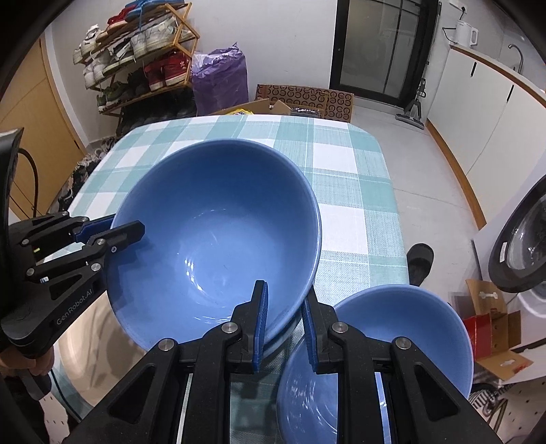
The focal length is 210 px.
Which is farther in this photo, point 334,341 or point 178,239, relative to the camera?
point 178,239

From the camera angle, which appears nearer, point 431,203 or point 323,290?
point 323,290

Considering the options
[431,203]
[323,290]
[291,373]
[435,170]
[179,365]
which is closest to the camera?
[179,365]

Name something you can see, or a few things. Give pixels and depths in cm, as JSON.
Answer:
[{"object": "large blue bowl", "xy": [215, 239], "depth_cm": 20.6}, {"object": "smaller blue ceramic bowl", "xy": [413, 316], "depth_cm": 15.2}]

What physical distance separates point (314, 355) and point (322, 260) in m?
0.182

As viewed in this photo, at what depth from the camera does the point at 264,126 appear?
401 millimetres

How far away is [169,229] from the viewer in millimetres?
188

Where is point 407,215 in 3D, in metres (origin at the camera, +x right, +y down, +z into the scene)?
(0.577, -0.097, 0.843)

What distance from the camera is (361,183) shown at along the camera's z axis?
1.033ft

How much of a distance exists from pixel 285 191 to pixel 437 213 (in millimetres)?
1061

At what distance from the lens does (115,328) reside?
0.185 m

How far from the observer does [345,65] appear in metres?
1.168

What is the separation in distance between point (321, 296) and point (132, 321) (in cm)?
18.9

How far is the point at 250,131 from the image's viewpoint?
1.288 ft

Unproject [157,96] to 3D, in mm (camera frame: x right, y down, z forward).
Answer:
(-713, -800, 837)

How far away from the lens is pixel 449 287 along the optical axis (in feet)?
2.162

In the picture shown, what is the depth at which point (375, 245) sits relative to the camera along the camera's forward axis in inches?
10.15

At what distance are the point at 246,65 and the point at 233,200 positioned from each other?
101.7 cm
